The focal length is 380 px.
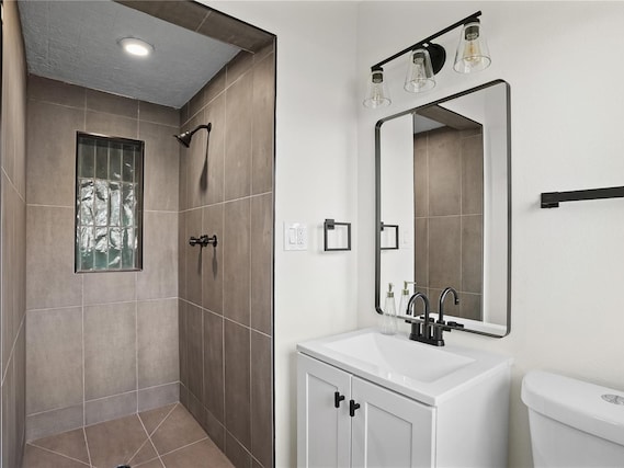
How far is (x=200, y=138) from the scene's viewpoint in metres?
2.49

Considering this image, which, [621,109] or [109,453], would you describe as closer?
[621,109]

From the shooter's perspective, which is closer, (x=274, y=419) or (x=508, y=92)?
(x=508, y=92)

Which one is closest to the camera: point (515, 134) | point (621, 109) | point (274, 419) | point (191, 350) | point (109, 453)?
point (621, 109)

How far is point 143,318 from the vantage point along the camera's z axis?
8.77 ft

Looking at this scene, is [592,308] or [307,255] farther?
[307,255]

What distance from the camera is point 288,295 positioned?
1.69 m

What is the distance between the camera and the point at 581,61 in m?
1.17

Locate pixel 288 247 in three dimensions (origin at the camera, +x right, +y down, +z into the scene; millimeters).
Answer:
(-103, 58, 1681)

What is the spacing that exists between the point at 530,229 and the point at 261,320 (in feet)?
3.77

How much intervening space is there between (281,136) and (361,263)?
2.42 ft

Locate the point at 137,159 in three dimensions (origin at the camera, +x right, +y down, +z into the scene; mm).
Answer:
(-1238, -530, 2696)

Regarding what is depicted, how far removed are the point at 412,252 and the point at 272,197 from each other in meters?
0.67

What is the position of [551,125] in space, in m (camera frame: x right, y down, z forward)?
(0.79, -0.36, 1.24)

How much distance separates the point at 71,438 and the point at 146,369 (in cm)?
55

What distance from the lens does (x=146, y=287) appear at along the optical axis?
2688 mm

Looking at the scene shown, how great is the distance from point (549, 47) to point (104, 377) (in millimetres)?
2979

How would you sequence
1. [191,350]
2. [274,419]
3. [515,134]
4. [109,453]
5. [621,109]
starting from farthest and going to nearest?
1. [191,350]
2. [109,453]
3. [274,419]
4. [515,134]
5. [621,109]

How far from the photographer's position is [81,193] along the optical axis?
249 cm

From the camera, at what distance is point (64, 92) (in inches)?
94.5

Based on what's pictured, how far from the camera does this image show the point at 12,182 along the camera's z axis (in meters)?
1.48

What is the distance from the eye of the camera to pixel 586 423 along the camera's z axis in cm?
96

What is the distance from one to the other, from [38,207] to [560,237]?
271 cm
